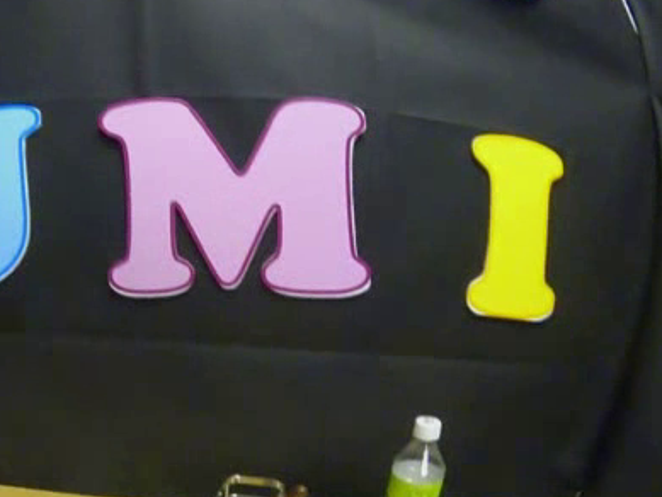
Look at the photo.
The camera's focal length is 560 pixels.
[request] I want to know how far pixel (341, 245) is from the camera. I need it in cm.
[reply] About 74.1 centimeters from the camera.
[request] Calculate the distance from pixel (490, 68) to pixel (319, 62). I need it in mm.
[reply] 261 millimeters or so.
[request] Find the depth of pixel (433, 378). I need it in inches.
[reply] Somewhere near 30.1 inches.
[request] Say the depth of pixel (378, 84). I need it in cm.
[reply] Roughly 75.0 centimeters from the viewpoint.
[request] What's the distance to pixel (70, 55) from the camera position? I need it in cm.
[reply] Looks like 69.2 centimeters.
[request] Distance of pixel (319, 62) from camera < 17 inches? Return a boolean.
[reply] false
